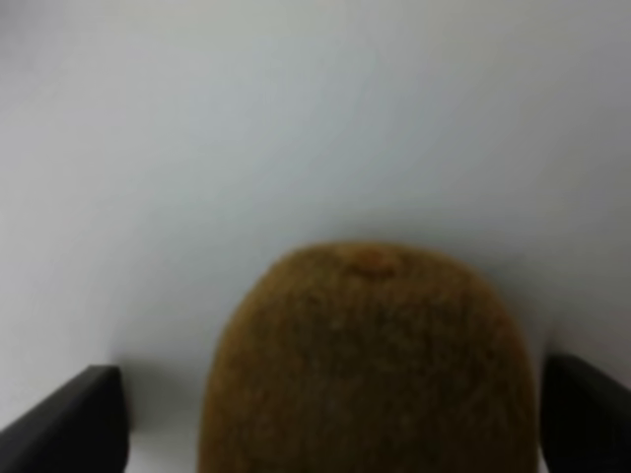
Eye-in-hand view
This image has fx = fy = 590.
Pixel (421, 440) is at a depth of 93 mm.
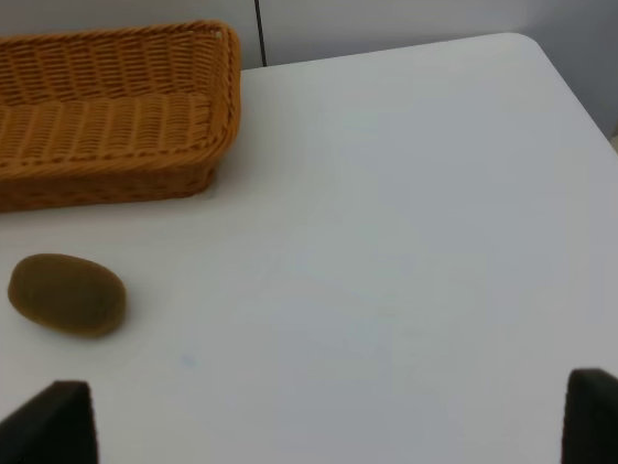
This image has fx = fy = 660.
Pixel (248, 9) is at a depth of 662 mm.
